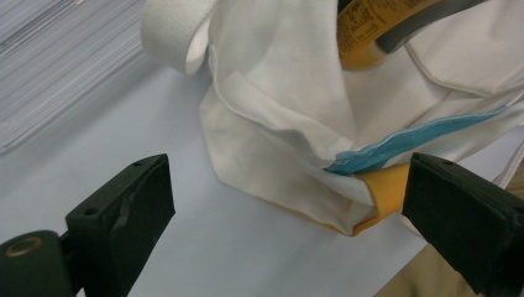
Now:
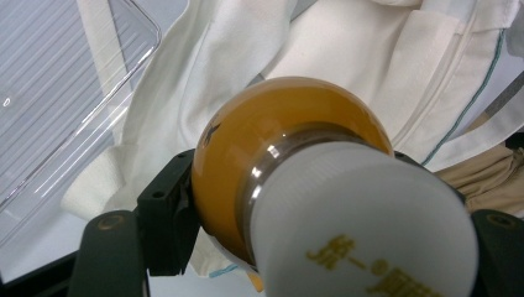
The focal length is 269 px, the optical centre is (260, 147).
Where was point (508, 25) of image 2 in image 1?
out of view
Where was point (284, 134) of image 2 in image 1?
moved
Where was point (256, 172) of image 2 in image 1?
moved
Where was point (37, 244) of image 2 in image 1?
[65, 148]
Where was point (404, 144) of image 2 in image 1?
out of view
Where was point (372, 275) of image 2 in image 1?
moved
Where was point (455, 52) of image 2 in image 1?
out of view
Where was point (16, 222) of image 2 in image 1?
[46, 114]
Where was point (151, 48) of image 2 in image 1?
out of view
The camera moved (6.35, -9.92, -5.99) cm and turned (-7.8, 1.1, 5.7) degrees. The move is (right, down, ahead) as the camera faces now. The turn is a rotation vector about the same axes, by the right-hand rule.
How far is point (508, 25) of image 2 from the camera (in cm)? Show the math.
In image 1: out of view, so can't triangulate
Depth ≈ 17.9 cm
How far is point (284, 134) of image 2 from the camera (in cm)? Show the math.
In image 1: it moved, so can't triangulate
Depth ≈ 8.1 cm
